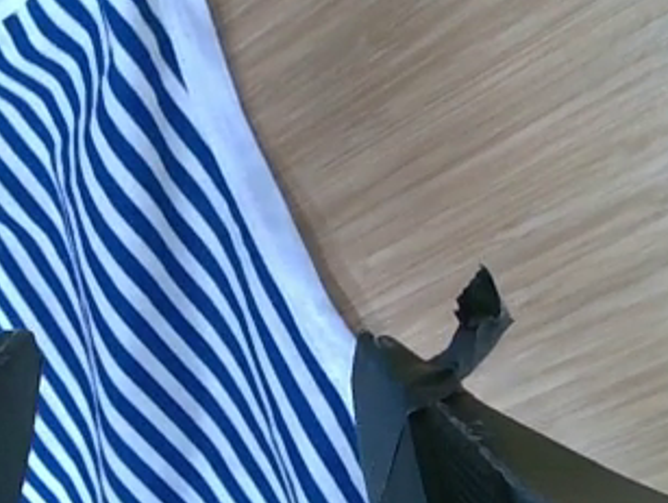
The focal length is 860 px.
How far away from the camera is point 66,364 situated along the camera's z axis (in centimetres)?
26.8

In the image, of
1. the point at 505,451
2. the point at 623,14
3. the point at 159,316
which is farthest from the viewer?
the point at 159,316

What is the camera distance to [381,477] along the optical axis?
13.2 centimetres

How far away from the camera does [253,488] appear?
26.2 centimetres

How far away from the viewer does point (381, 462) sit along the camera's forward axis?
5.21 inches

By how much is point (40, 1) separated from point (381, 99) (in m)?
0.104

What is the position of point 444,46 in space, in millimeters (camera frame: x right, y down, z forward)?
(27, -51, 220)

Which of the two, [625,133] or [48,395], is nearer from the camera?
[625,133]

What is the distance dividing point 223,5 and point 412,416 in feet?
0.500

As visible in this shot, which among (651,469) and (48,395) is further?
(48,395)

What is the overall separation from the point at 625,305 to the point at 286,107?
0.331ft

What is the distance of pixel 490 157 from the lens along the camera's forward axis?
22.5 cm

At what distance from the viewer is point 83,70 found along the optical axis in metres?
0.241

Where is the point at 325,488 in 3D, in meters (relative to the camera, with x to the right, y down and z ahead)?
(-0.003, 0.070, 0.253)

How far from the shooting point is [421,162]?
229 millimetres

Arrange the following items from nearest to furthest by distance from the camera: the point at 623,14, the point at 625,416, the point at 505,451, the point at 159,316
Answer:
the point at 505,451
the point at 623,14
the point at 625,416
the point at 159,316

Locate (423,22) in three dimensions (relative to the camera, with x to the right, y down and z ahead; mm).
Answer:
(22, -58, 220)

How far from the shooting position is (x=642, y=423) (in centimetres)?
23.3

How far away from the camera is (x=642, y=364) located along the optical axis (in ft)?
0.752

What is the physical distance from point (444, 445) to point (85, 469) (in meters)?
0.207

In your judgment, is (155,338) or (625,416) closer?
(625,416)

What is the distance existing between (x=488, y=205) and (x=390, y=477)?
11.5 cm

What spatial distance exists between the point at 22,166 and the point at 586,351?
0.559 feet
